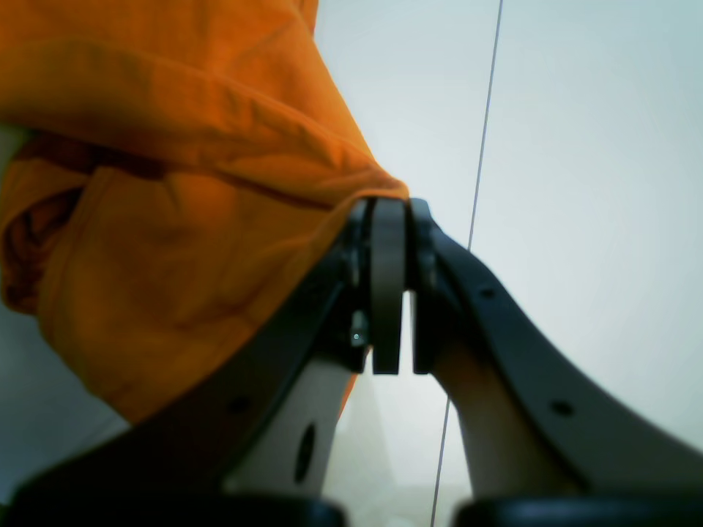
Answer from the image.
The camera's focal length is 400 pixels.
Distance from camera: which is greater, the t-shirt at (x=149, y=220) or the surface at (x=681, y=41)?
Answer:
surface at (x=681, y=41)
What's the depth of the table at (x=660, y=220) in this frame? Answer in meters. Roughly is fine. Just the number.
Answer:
0.24
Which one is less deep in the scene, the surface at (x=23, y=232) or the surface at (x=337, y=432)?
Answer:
surface at (x=23, y=232)
